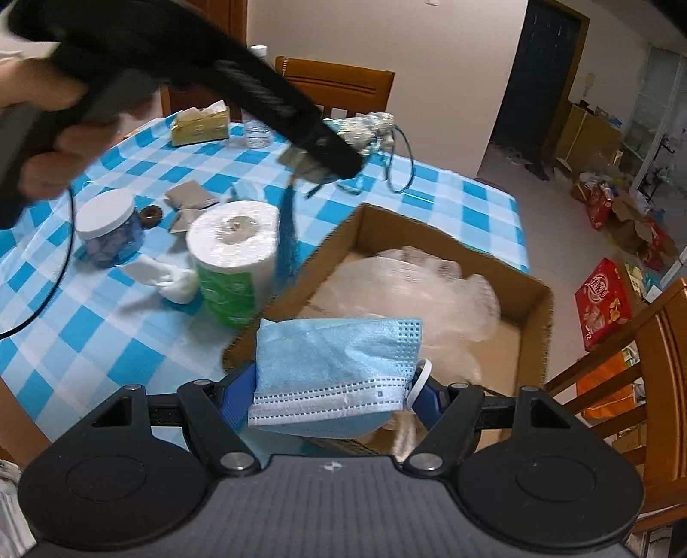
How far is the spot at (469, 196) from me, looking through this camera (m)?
Maybe 0.553 m.

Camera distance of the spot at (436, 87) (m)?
Its depth is about 1.597 m.

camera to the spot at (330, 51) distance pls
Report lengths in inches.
63.6 in from the camera.

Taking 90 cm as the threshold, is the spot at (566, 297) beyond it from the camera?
Yes.

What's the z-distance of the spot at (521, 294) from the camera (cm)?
I'd estimate 32.7 cm.

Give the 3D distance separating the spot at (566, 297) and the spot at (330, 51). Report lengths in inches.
Estimated: 81.6 in.

